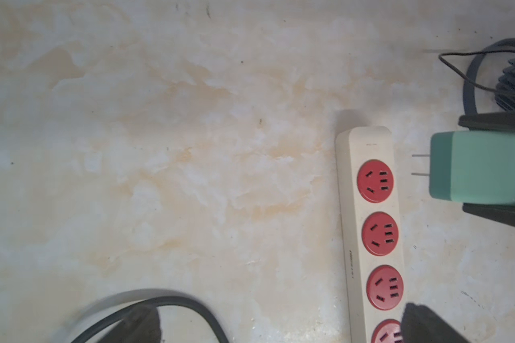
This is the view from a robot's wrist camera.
**Question:** Please report the distance between the fingertips and the mint-green plug adapter at pixel [476, 160]. Answer in a sentence.
**Answer:** I'd put it at 12.6 centimetres.

**Question:** For the power strip at pixel [372, 229], what's the left/right correction for the gripper? Tell me briefly.
**Answer:** Should be 9.1 centimetres to the right.

**Question:** The power strip at pixel [372, 229]: still ahead of the fingertips after they advance 9 centimetres in the direction they face? Write 1 for yes and 0 for no.
**Answer:** 1

